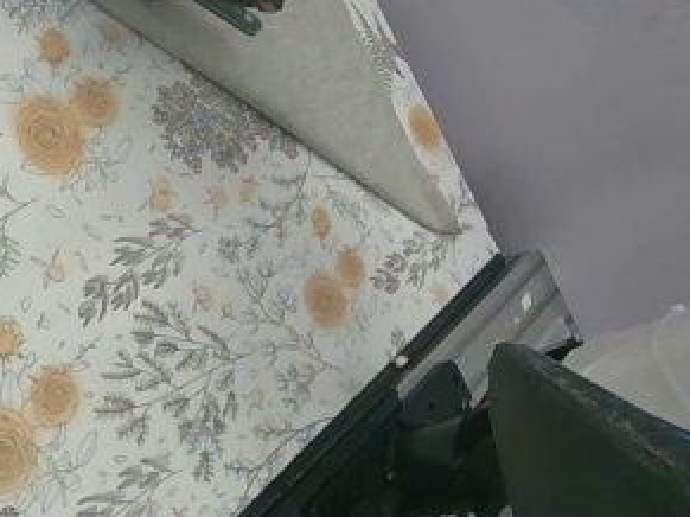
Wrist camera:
Comparing the spot at <617, 226> and the spot at <259, 404>, the smaller distance from the camera belongs to the spot at <259, 404>.
Between the spot at <686, 437> and the spot at <411, 283>, the one lying at greater depth is the spot at <411, 283>.
Of the spot at <375, 288> and the spot at <598, 288>, the camera is farther from the spot at <598, 288>.
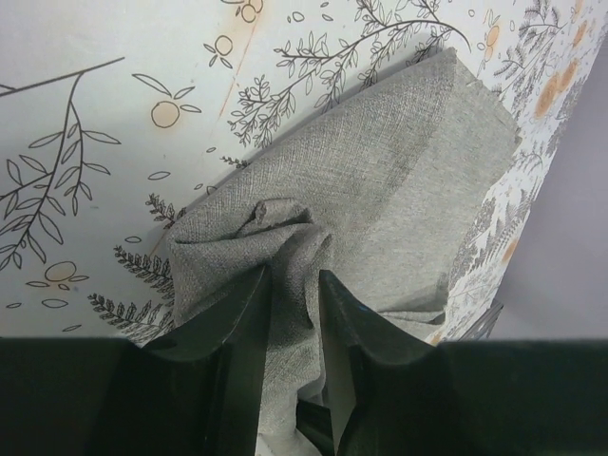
Comparing the spot at <194, 69> and the spot at <474, 327>, the smaller distance from the camera belongs to the spot at <194, 69>.
Between the spot at <33, 37> and the spot at <347, 42>, the one lying at greater depth is the spot at <347, 42>.
Of the spot at <191, 213> and the spot at <565, 407>, the camera is farther from the spot at <191, 213>.
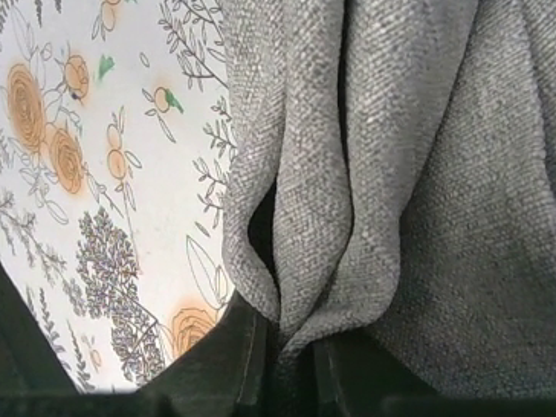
Comparing the spot at <139, 368> and the spot at <368, 213>, the smaller distance from the camera belongs to the spot at <368, 213>.
Between the spot at <101, 208> and the spot at <139, 147>, the one lying at greater depth is the spot at <101, 208>.
Of the spot at <544, 240> and the spot at <43, 248>, the camera is farther from the spot at <43, 248>.
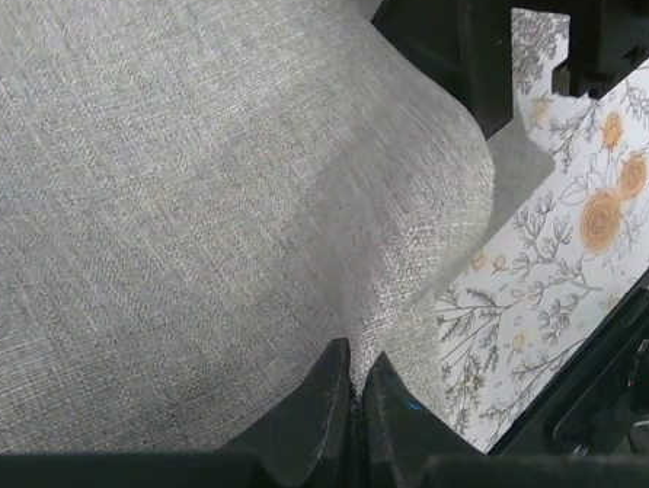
Comparing the spot at <611, 311> and the spot at <239, 325>, the smaller distance from the camera belongs to the spot at <239, 325>.
Between the spot at <578, 375> and the spot at <246, 312>, the one lying at greater depth is the spot at <578, 375>.
Of the spot at <640, 322> and the spot at <466, 201>, the camera is farther from the spot at <640, 322>.
